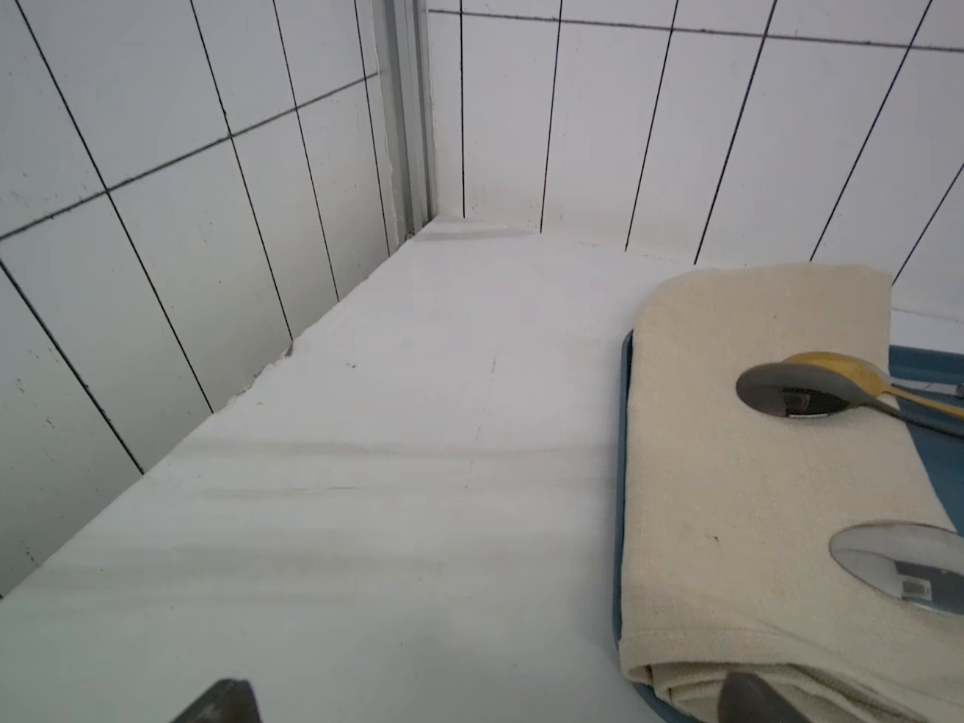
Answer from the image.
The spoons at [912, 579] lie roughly 0.19 metres from the fingertips.
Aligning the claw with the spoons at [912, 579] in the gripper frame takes 0.17 metres right and 0.05 metres down.
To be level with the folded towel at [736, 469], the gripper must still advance 0.13 metres.
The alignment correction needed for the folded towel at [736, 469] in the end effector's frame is 0.12 metres right and 0.04 metres down.
